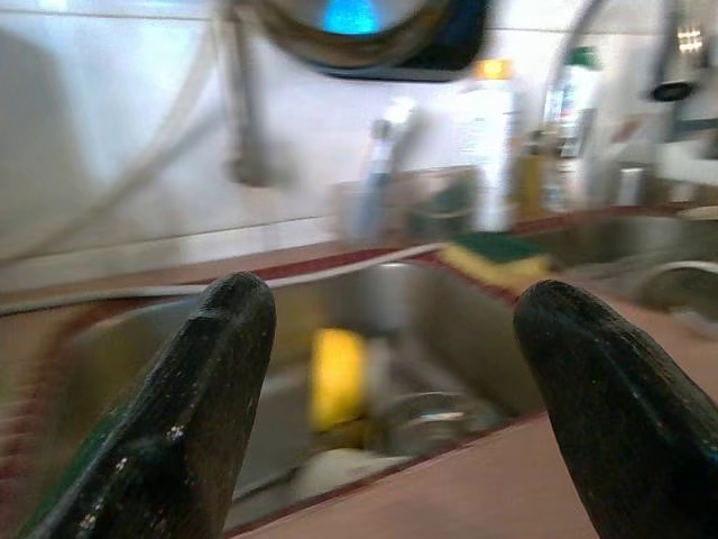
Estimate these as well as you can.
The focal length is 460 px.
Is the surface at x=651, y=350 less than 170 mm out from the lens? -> yes
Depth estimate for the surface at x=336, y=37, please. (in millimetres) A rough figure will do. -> about 472 mm
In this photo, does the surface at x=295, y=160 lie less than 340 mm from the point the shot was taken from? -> no
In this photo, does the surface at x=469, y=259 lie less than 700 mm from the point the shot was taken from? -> yes
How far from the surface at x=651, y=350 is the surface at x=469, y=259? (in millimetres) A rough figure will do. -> about 413 mm
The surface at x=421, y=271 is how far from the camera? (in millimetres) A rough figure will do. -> about 545 mm
